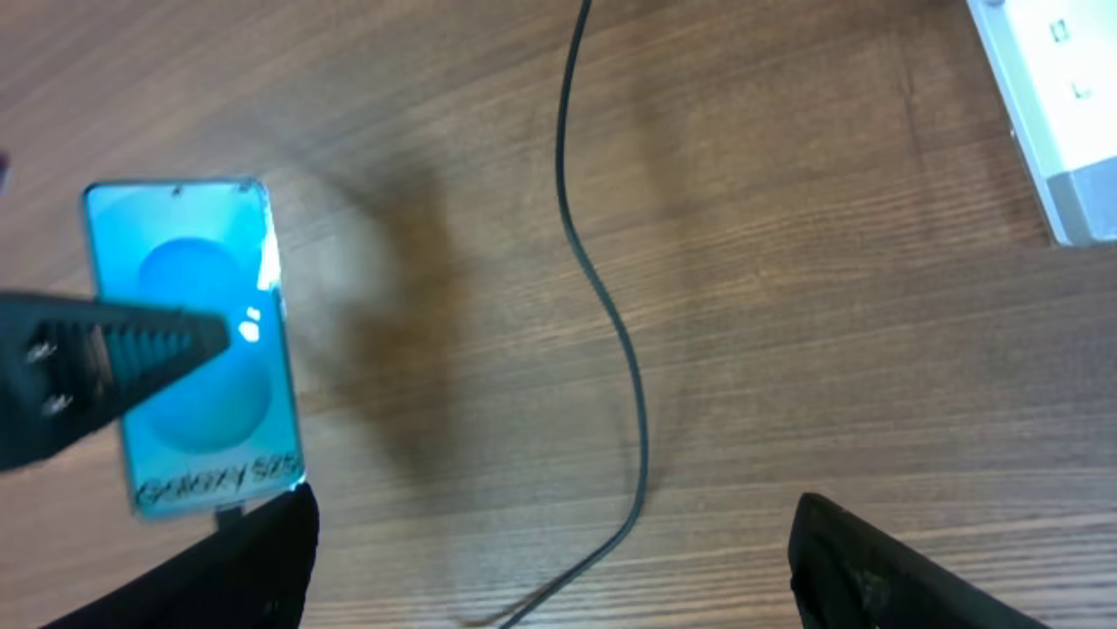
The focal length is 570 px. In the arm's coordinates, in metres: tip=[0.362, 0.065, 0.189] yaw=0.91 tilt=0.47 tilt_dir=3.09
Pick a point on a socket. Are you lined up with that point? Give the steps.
Socket: at (1065, 105)
Going straight down, the gripper lands at: (667, 364)
Offset right in the picture ≈ 0.149 m
Offset up in the picture ≈ 0.107 m
Picture right, in the arm's axes = (cos(yaw), sin(yaw)) = (cos(0.91), sin(0.91)) = (0.614, 0.790)
Picture up, in the arm's axes = (-sin(yaw), cos(yaw)) = (-0.790, 0.614)
Move = offset right * picture right + offset up * picture up = 0.149 * (0.614, 0.790) + 0.107 * (-0.790, 0.614) = (0.007, 0.183) m
Target = tip + move = (0.362, 0.065) + (0.007, 0.183) = (0.369, 0.248) m
Length of the move = sqrt(0.007^2 + 0.183^2) = 0.183 m
Lined up (within 0.02 m)? 0.183 >= 0.02, so no
